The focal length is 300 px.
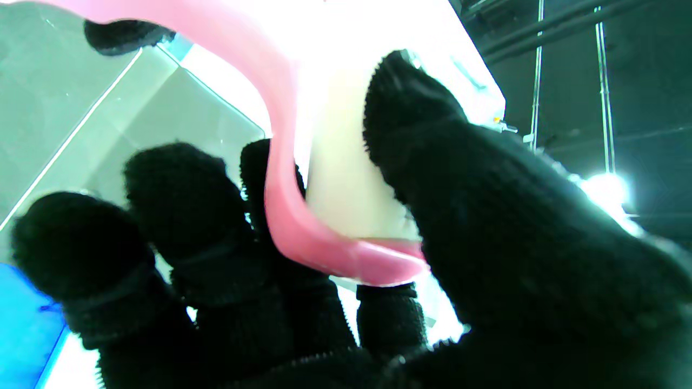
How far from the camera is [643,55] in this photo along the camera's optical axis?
7.379 feet

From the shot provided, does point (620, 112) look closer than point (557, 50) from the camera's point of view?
Yes

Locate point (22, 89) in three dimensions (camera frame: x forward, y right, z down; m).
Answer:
(0.340, -0.370, -0.130)

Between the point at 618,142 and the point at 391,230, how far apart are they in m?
3.063

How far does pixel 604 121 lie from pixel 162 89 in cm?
300.1

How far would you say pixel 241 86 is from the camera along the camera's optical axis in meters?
0.493

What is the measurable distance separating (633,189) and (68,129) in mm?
3065

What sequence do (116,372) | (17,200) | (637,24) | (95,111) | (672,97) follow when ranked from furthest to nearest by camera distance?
(637,24)
(672,97)
(95,111)
(17,200)
(116,372)

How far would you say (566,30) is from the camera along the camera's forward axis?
2588 millimetres

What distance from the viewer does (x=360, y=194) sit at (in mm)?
89

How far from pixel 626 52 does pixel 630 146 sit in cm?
79.8

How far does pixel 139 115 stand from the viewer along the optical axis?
0.406 meters

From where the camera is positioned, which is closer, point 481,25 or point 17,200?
point 17,200

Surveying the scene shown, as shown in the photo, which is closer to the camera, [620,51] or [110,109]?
[110,109]

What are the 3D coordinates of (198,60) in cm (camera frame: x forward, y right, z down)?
(46.3, -21.8, -21.9)

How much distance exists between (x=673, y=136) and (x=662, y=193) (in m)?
0.420

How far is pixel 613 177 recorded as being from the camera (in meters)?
2.201

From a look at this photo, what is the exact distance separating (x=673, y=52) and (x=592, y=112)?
0.652m

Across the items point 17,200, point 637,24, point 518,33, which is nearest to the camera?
point 17,200

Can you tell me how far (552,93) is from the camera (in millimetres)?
2547

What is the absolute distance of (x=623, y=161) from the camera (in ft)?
7.185

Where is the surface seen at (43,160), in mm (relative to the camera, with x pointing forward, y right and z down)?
(342, -345, -46)

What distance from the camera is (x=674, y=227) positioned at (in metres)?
1.942
